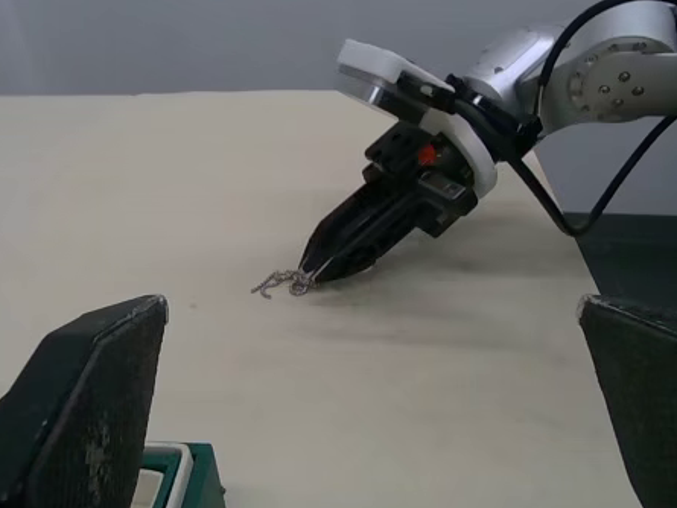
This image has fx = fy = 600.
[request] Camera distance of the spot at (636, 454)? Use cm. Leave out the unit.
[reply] 9
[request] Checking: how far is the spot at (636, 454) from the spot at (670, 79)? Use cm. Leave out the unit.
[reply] 28
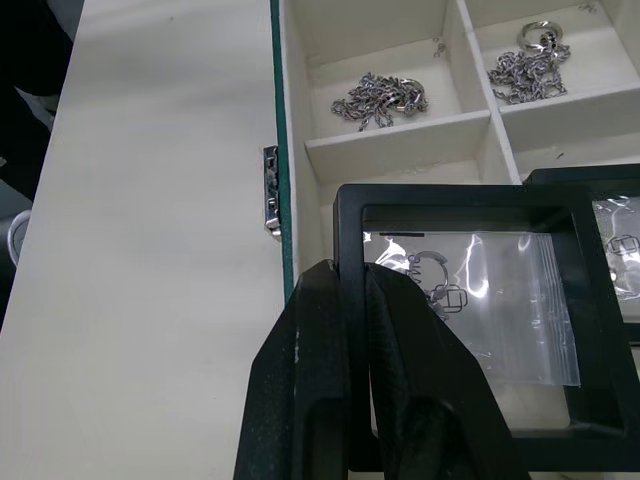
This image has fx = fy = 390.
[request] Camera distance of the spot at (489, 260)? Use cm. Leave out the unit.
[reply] 11
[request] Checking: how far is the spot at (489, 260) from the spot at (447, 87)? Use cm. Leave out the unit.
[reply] 12
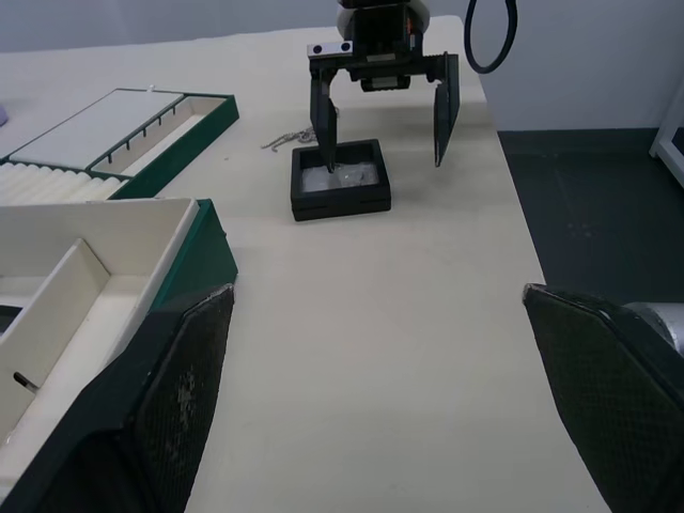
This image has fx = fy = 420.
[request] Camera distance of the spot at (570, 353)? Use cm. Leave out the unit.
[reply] 8
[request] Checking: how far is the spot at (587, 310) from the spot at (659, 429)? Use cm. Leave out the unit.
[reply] 2
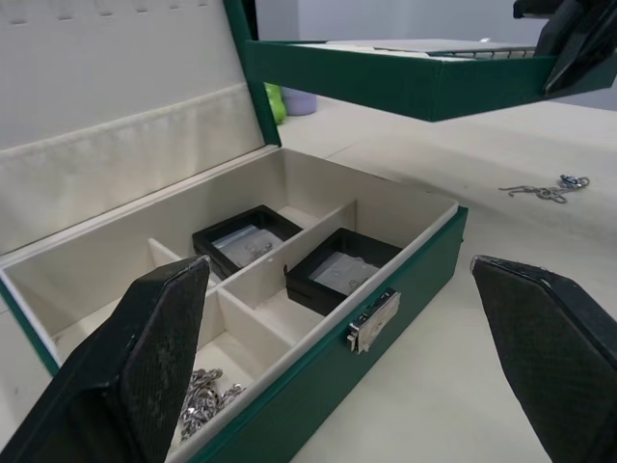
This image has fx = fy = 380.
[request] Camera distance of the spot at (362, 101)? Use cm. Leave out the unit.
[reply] 21
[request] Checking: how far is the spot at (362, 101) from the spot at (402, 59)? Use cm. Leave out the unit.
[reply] 4
